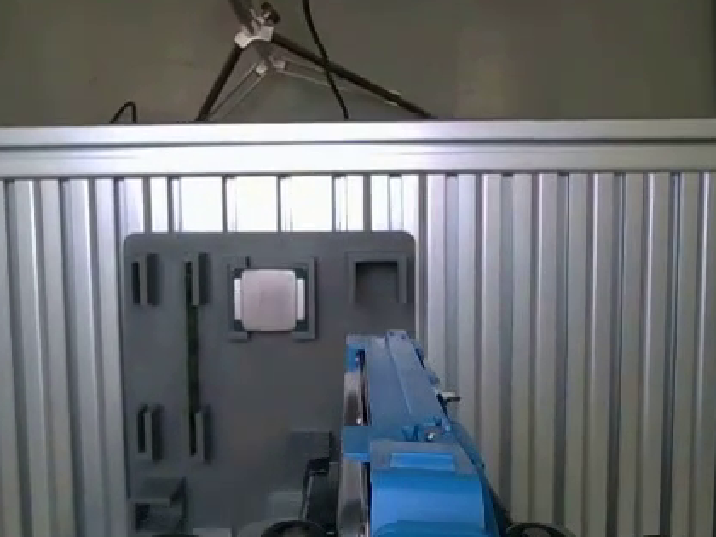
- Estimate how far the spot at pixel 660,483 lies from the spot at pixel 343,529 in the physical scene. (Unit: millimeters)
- Straight line: 453mm.
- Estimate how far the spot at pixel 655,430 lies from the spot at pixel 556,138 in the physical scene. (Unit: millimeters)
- Straight line: 223mm.
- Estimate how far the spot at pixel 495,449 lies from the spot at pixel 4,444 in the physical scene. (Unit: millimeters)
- Straight line: 356mm.
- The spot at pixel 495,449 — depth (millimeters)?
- Depth: 488mm.
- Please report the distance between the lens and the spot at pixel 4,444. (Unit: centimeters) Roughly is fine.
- Its depth is about 48cm.
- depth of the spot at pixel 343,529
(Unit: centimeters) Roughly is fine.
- Close to 11cm.
